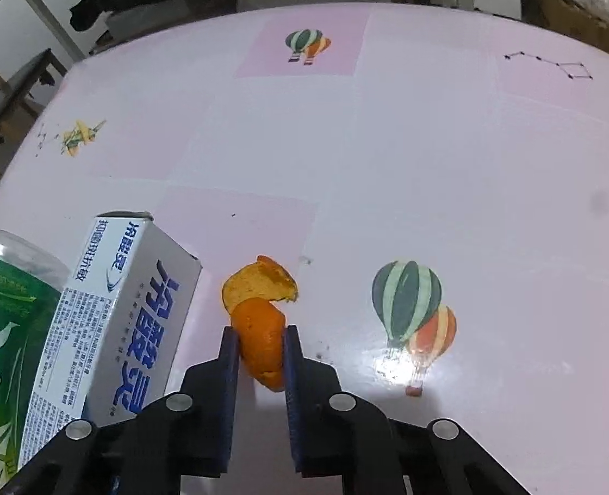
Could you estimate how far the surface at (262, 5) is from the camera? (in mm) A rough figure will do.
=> Roughly 797 mm
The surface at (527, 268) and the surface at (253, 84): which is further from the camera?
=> The surface at (253, 84)
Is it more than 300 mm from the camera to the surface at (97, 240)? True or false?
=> False
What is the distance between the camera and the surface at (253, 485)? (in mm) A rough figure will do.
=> Roughly 108 mm
